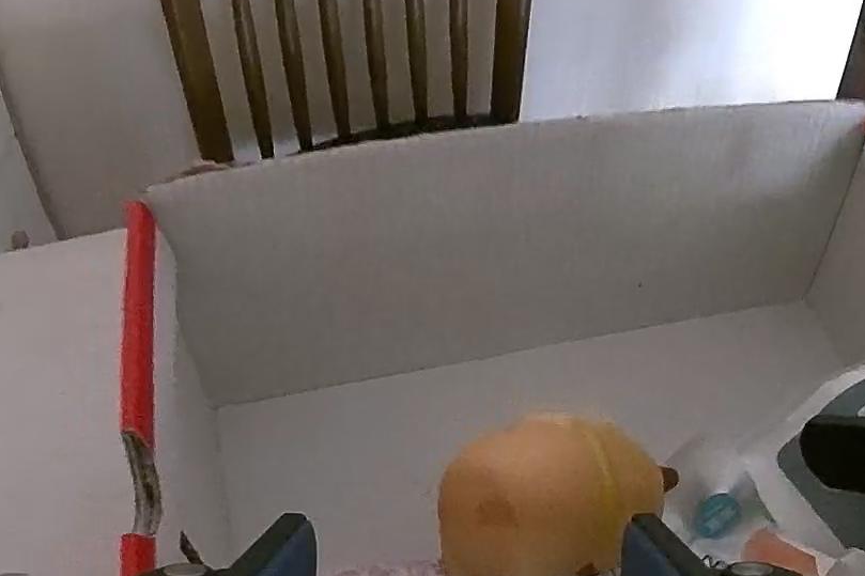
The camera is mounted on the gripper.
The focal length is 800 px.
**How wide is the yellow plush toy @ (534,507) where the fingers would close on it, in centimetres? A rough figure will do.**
4 cm

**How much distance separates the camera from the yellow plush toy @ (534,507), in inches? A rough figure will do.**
8 in

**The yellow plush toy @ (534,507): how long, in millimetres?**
64 mm

